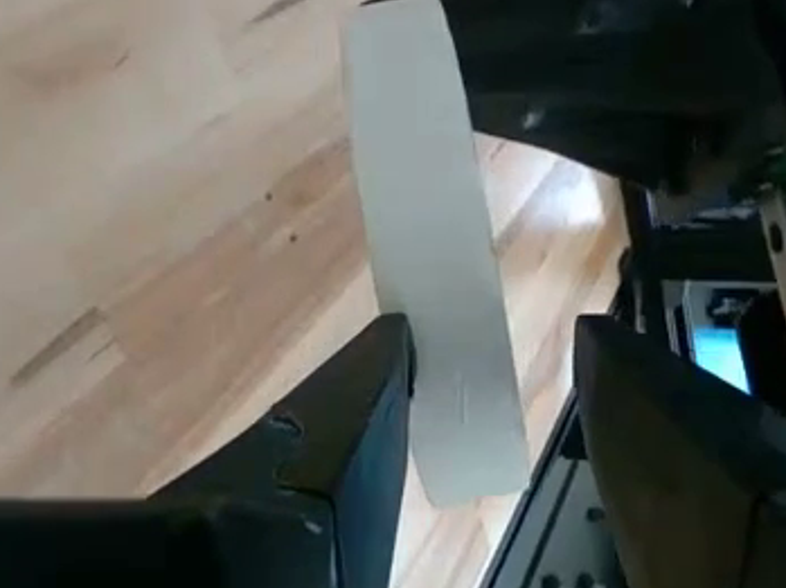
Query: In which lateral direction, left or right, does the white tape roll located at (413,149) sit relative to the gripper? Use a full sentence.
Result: The white tape roll located at (413,149) is positioned to the gripper's left.
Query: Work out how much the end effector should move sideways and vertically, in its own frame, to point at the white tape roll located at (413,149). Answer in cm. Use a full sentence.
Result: It's 1.2 cm to the left and 2.9 cm up in the gripper's frame.
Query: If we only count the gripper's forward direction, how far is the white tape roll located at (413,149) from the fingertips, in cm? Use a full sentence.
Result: Moving straight along its axis, the tool tip reaches the level of the white tape roll located at (413,149) after 0.9 cm.
